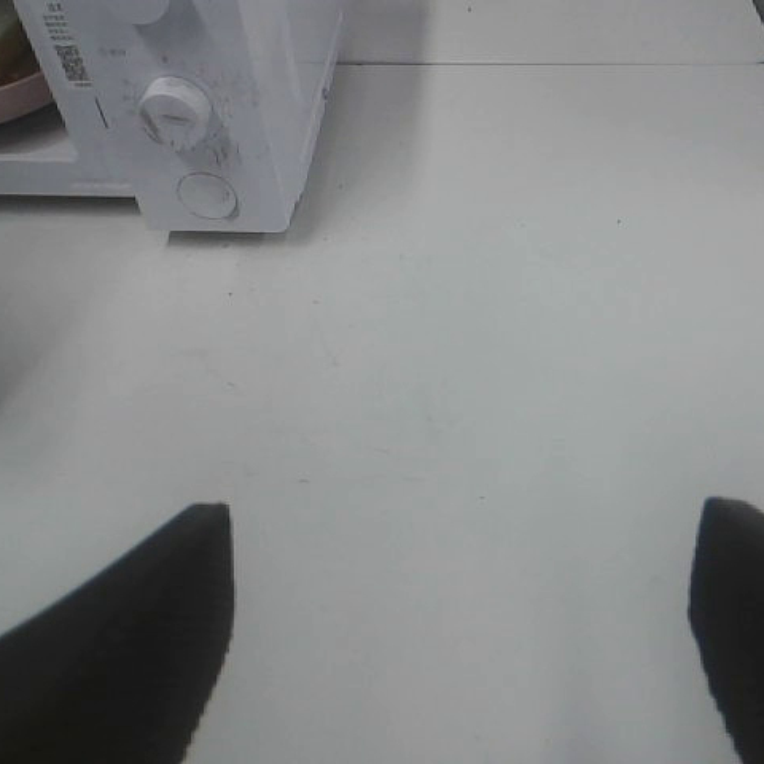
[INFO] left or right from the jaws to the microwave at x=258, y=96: left
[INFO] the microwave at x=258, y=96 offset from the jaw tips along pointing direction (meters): 0.368
